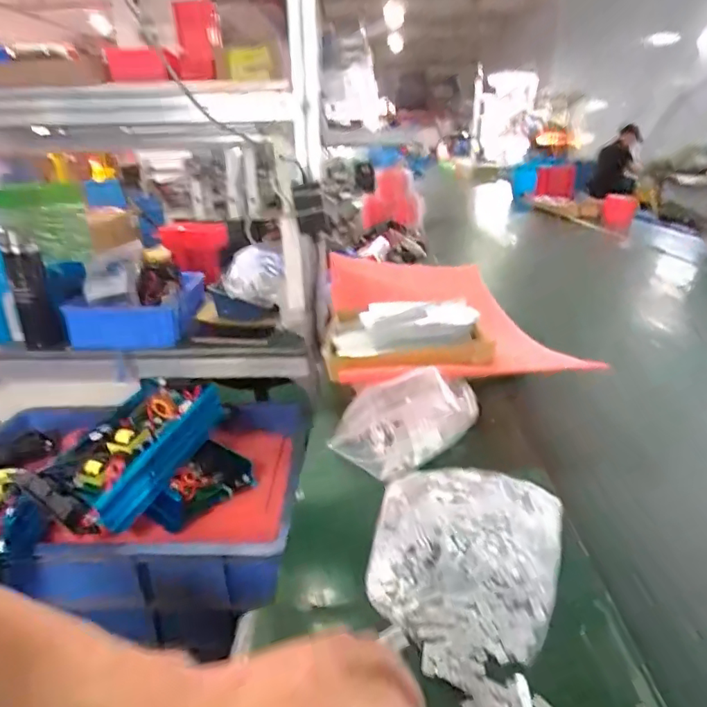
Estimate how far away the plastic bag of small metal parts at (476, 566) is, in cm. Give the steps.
Edges: (365, 571), (560, 571)
Real size ≈ 17.8 cm
Apparent size = 560 − 365 = 195 px
Focal length ≈ 500 px
Depth = focal length × real size / apparent size = 500 × 17.8 / 195 = 45.6 cm
